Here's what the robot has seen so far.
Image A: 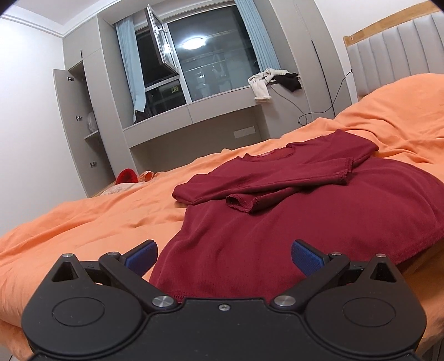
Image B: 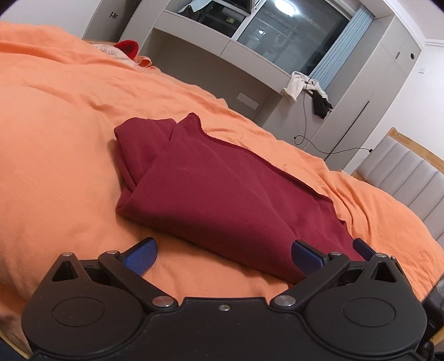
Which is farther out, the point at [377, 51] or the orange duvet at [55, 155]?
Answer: the point at [377, 51]
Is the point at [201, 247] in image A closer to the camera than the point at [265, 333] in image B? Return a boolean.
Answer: false
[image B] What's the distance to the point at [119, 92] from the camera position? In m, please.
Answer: 0.35m
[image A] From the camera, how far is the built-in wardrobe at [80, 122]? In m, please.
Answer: 1.82m
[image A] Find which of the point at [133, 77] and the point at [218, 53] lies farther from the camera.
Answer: the point at [218, 53]
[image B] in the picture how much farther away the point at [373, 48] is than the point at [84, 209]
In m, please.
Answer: 1.19m
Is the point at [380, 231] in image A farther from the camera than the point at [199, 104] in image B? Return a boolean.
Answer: false
